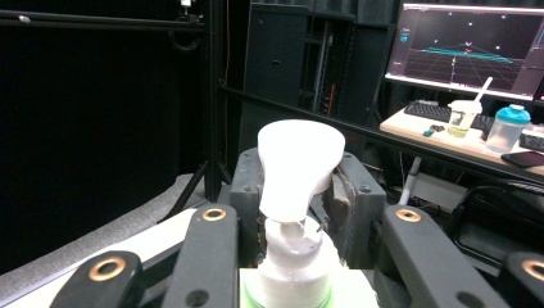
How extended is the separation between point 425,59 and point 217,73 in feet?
3.276

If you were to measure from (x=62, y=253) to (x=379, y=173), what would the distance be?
1.991m

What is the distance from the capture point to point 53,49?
960 millimetres

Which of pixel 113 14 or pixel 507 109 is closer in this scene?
pixel 507 109

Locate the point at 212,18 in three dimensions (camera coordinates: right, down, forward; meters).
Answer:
(-0.269, -0.613, 1.260)

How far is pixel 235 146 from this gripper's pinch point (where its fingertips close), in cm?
165.0

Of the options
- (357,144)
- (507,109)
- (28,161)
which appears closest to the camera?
(507,109)

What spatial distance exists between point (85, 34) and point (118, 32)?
0.126m

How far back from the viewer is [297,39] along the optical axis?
1.393 meters

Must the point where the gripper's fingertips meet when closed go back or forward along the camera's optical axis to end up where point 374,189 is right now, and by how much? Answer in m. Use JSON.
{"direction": "back", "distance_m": 0.033}

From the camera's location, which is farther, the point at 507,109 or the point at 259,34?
the point at 259,34

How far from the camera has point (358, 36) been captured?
1.658 m

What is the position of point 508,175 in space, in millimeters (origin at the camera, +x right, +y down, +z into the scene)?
(680, 62, 793)

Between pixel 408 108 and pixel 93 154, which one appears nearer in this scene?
pixel 93 154

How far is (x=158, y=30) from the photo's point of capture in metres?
1.149

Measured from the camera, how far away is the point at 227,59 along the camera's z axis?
1.474m

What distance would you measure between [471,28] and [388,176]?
1.096 metres

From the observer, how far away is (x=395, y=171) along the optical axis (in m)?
1.956

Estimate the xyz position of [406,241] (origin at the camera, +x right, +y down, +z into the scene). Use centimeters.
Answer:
(3.0, 2.0, 6.2)

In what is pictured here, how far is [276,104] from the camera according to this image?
124.5 centimetres

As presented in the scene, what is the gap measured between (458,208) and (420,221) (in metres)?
1.180

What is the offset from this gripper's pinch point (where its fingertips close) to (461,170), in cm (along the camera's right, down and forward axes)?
(58.9, 4.5, 76.1)

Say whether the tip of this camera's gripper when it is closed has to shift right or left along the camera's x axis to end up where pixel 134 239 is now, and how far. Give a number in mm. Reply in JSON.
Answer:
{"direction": "left", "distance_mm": 316}

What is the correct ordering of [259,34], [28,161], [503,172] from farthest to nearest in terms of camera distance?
[259,34] → [28,161] → [503,172]

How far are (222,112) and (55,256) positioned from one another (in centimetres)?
101.7

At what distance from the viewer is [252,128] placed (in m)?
1.707

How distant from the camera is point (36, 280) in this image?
3.706ft
